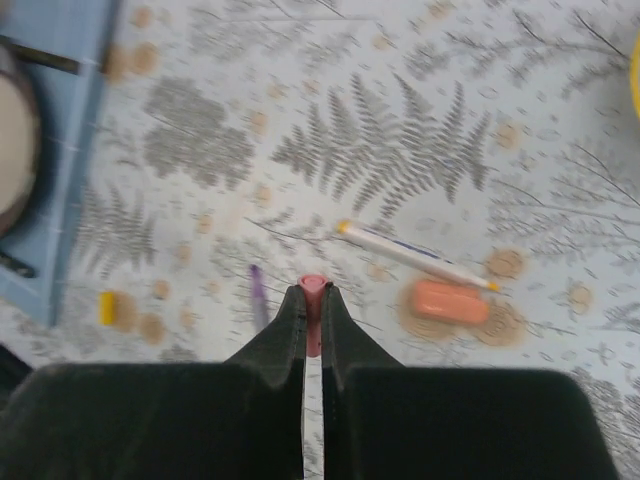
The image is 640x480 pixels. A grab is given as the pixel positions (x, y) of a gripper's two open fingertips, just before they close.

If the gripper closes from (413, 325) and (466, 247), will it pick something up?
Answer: Yes

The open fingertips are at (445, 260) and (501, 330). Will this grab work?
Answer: No

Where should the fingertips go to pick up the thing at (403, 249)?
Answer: [[418, 343], [460, 227]]

